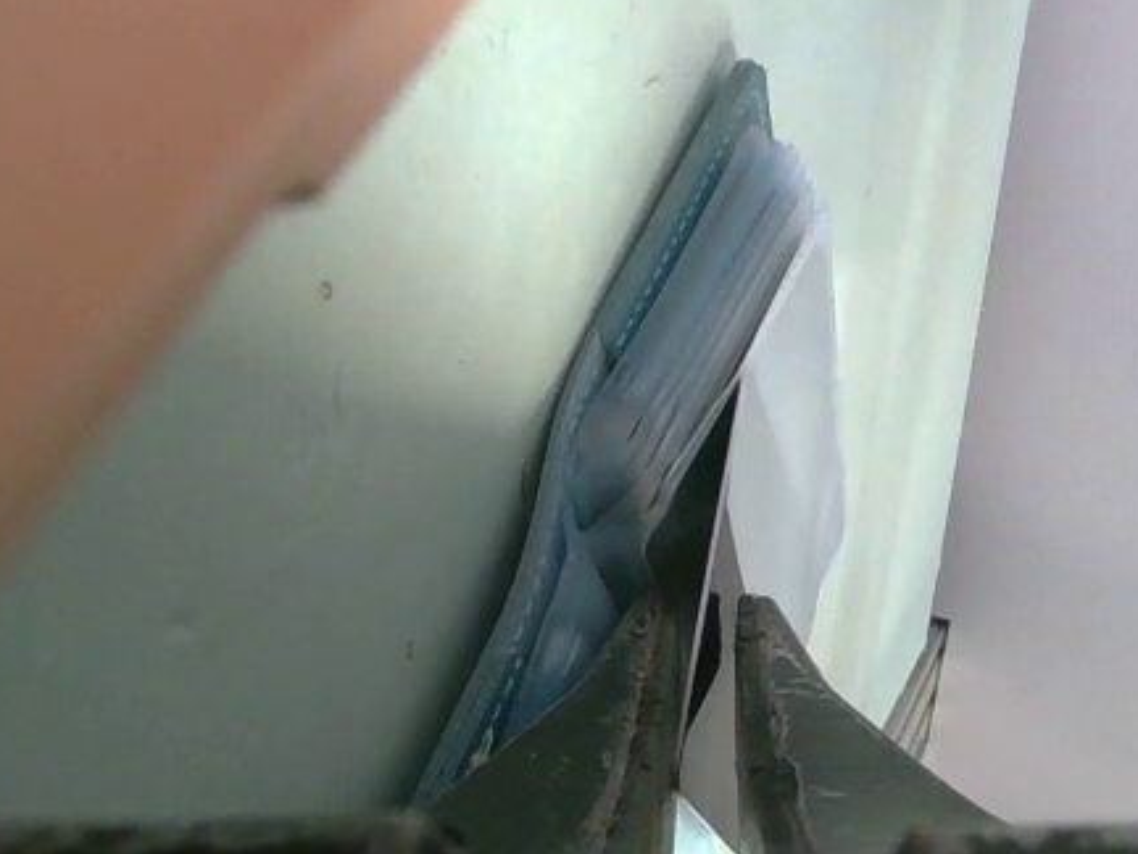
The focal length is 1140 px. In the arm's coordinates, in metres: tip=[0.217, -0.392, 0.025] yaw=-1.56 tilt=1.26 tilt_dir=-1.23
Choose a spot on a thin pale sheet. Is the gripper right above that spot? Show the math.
Thin pale sheet: at (786, 412)
Going straight down, the gripper lands at: (576, 591)
Offset right in the picture ≈ 0.035 m
Offset up in the picture ≈ 0.014 m
Picture right, in the arm's axes = (cos(yaw), sin(yaw)) = (cos(-1.56), sin(-1.56)) = (0.011, -1.000)
Picture up, in the arm's axes = (-sin(yaw), cos(yaw)) = (1.000, 0.011)
Move = offset right × picture right + offset up × picture up = 0.035 × (0.011, -1.000) + 0.014 × (1.000, 0.011) = (0.014, -0.035) m
New position = tip + move = (0.217, -0.392) + (0.014, -0.035) = (0.231, -0.427) m
Distance to move = √(0.014² + (-0.035)²) = 0.038 m
Lined up (within 0.02 m)? 0.038 ≥ 0.02, so no
